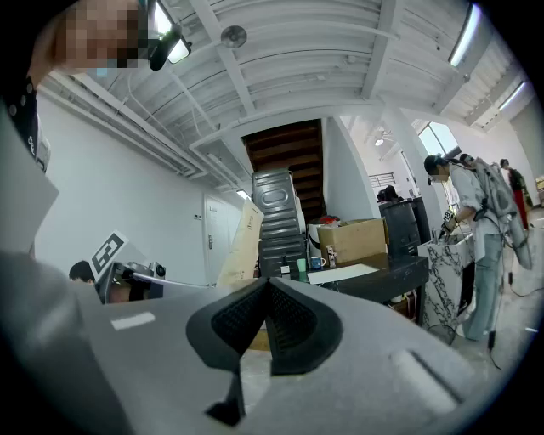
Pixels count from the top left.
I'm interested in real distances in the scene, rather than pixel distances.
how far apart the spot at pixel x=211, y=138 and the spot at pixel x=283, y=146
1.14 m or so.
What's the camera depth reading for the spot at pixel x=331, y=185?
Maybe 2.33 m.
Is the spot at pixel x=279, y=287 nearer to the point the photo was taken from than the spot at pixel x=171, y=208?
Yep
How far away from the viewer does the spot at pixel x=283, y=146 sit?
Looks like 1.99 m.
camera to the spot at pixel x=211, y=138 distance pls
Looks like 1.54 m.
